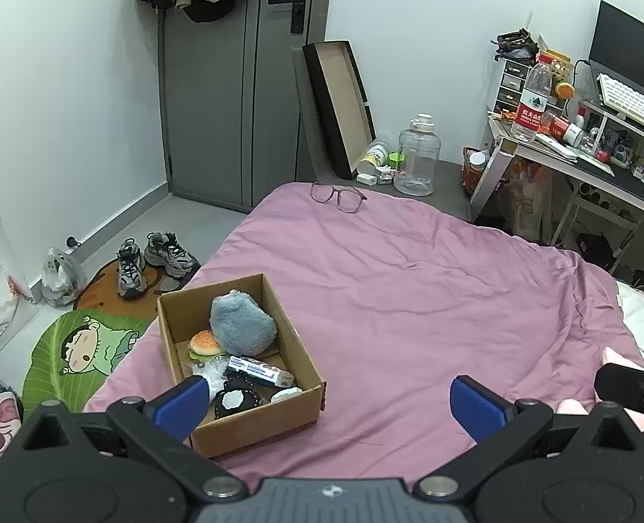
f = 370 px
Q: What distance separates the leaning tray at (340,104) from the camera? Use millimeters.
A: Around 1064 millimeters.
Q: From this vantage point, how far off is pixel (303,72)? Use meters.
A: Around 0.909 meters.
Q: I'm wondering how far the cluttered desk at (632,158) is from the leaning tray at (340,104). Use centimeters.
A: Around 98.6 centimeters.
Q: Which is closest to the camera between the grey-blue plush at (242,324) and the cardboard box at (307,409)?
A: The cardboard box.
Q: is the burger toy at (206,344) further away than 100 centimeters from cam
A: No.
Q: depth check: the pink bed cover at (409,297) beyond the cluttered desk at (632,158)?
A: No.
